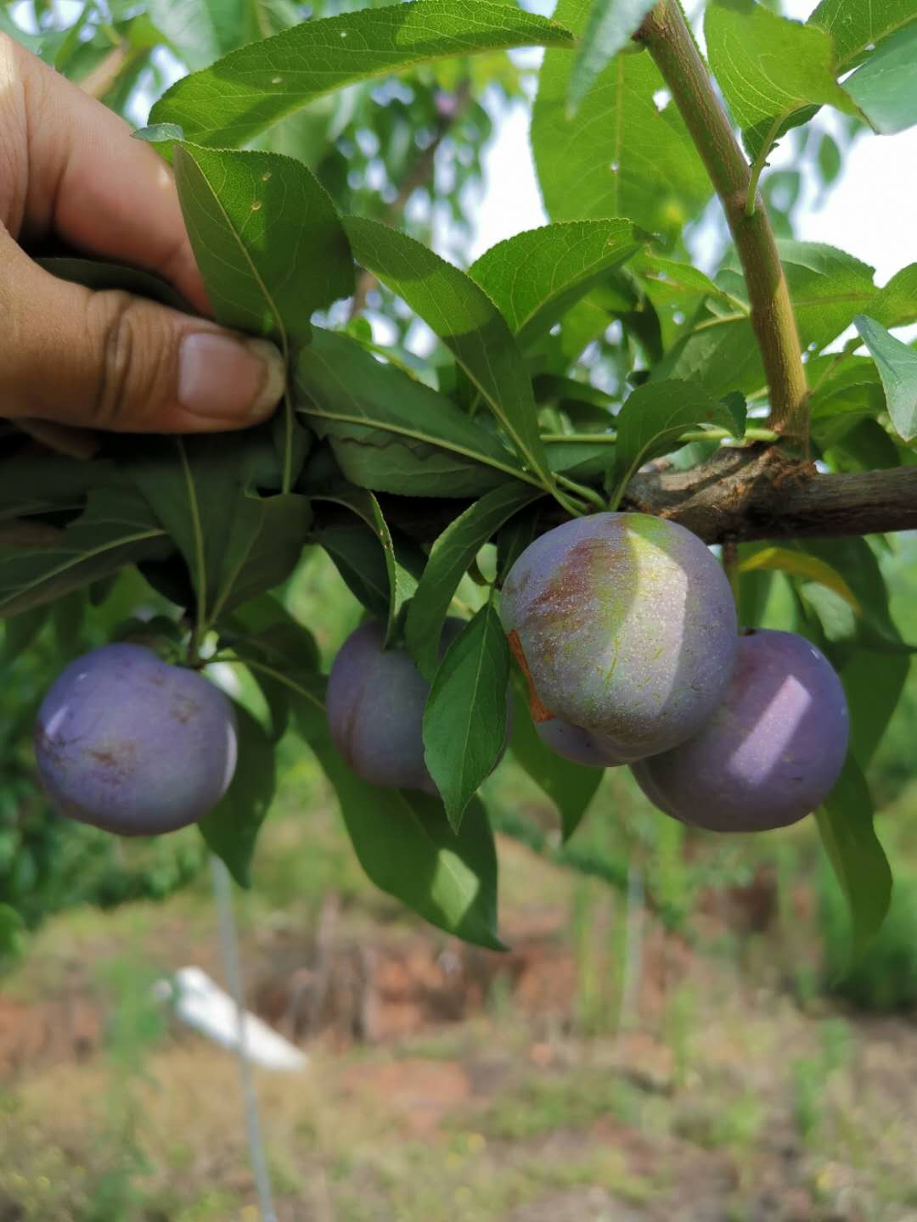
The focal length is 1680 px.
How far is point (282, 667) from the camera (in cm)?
40.0
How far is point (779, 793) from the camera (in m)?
0.320
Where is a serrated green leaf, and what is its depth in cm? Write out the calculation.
Position in the image: (458, 329)
Edges: (356, 216), (552, 485)
Apparent size = √((552 - 356)² + (485 - 216)²) = 333 px
Real size ≈ 6.4 cm
Distance from the camera = focal length × real size / apparent size = 1680 × 6.4 / 333 = 32.3 cm
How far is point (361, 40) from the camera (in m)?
0.310
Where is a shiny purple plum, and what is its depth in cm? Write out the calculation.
Position in the image: (621, 628)
Edges: (555, 528), (692, 733)
Apparent size = √((692 - 555)² + (733 - 528)²) = 247 px
Real size ≈ 4.4 cm
Distance from the camera = focal length × real size / apparent size = 1680 × 4.4 / 247 = 29.9 cm
